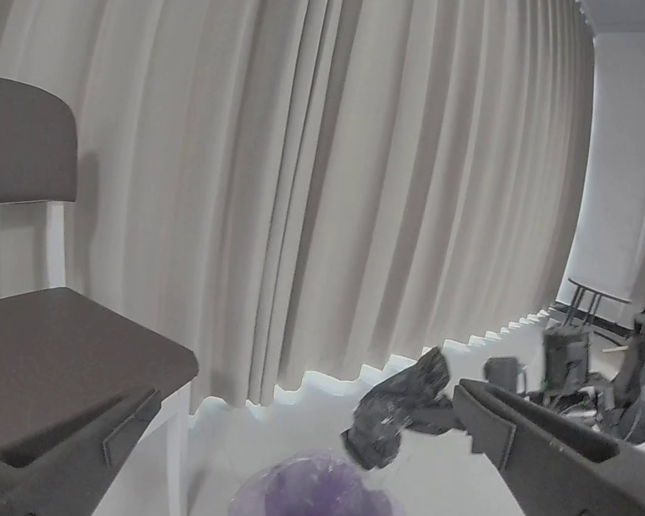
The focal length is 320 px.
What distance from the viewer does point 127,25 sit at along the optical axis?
487 mm

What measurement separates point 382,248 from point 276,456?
70.7 cm

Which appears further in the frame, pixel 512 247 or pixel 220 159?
pixel 512 247

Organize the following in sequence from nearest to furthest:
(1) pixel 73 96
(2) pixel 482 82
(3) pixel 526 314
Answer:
(1) pixel 73 96
(2) pixel 482 82
(3) pixel 526 314

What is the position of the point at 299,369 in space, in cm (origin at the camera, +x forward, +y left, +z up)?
(103.2, 7.2, -37.5)

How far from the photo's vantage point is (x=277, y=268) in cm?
82.3

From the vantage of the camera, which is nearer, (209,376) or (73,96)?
(73,96)

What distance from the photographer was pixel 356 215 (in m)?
1.001

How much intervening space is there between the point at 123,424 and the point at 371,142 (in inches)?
38.94

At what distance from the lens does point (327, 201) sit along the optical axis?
89.4 cm

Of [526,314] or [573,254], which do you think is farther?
[573,254]

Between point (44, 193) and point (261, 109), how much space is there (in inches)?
20.24

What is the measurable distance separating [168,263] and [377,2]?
975mm

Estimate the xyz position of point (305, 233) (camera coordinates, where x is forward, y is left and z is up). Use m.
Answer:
(0.927, 0.050, 0.073)

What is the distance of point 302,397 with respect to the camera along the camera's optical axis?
3.462ft

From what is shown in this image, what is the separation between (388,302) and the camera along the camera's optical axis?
1.189 metres

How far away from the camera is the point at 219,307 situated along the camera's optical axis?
0.833m

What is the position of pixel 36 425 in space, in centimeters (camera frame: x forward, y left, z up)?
(21.6, 27.4, -17.2)

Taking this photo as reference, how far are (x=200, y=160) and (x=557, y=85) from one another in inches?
91.86

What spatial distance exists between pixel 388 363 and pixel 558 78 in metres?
2.143

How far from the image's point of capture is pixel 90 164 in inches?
22.48

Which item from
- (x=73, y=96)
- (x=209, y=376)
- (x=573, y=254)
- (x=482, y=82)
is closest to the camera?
(x=73, y=96)

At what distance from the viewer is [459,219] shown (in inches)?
49.93
